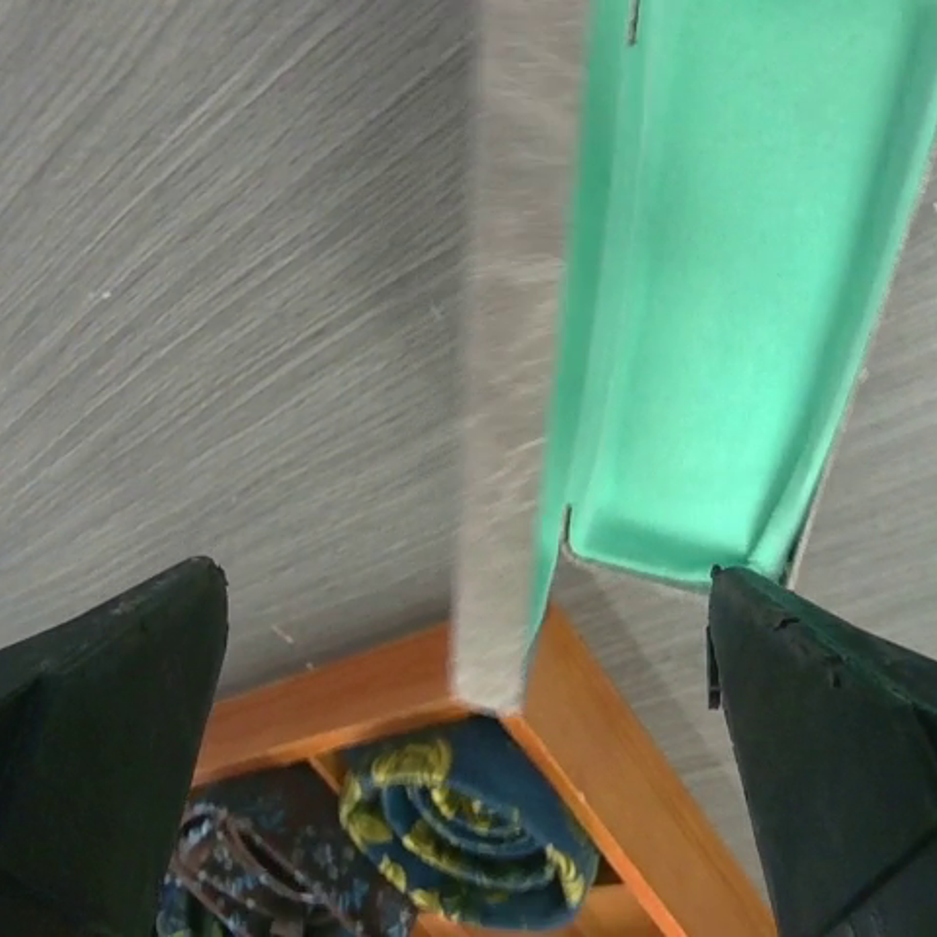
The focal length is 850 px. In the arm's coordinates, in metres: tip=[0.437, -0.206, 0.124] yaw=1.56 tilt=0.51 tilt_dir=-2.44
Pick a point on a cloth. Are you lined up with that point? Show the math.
Cloth: at (459, 820)
Spot straight below the gripper: (580, 398)
Offset right in the picture ≈ -0.030 m
Offset up in the picture ≈ -0.160 m
Picture right, in the arm's axes = (cos(yaw), sin(yaw)) = (cos(1.56), sin(1.56)) = (0.011, 1.000)
Picture up, in the arm's axes = (-sin(yaw), cos(yaw)) = (-1.000, 0.011)
Move = offset right * picture right + offset up * picture up = -0.030 * (0.011, 1.000) + (-0.160) * (-1.000, 0.011) = (0.160, -0.032) m
Goal = tip + move = (0.437, -0.206) + (0.160, -0.032) = (0.597, -0.238) m
Distance to move = sqrt(0.160^2 + (-0.032)^2) = 0.163 m
Lined up (within 0.02 m)? 0.163 >= 0.02, so no
